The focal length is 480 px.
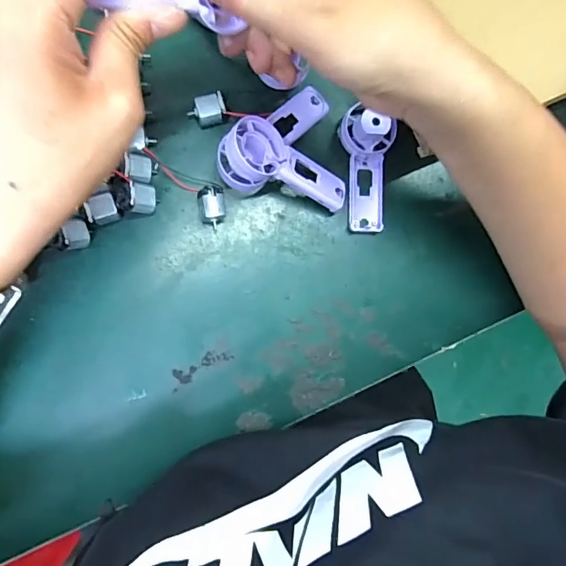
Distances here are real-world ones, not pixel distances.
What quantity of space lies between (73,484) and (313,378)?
180 mm

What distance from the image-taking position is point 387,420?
355 millimetres

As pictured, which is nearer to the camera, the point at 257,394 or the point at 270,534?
the point at 270,534

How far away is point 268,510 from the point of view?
28.2 cm

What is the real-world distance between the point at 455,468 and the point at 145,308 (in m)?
0.222

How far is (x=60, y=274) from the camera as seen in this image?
13.00 inches

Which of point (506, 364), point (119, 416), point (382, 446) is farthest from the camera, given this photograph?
point (506, 364)

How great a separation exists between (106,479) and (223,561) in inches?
4.97

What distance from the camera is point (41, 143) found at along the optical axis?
0.595ft

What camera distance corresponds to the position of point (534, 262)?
1.023 ft

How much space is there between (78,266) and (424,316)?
0.253 m

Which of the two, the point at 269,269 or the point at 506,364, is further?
the point at 506,364

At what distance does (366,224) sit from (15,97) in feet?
0.797

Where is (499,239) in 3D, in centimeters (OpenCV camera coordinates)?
(14.4, -2.9, 31.7)

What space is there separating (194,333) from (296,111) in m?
0.173

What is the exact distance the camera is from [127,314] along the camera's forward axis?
338mm

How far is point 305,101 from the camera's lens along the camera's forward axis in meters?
0.337

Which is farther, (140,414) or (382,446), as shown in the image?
(140,414)

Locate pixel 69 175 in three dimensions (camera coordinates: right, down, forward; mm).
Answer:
(-87, -44, 194)

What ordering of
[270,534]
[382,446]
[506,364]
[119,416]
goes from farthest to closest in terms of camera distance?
[506,364] → [119,416] → [382,446] → [270,534]

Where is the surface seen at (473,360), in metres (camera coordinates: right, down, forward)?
(0.435, 0.177, 1.085)

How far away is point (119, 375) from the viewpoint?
33.4 centimetres

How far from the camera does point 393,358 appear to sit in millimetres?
358
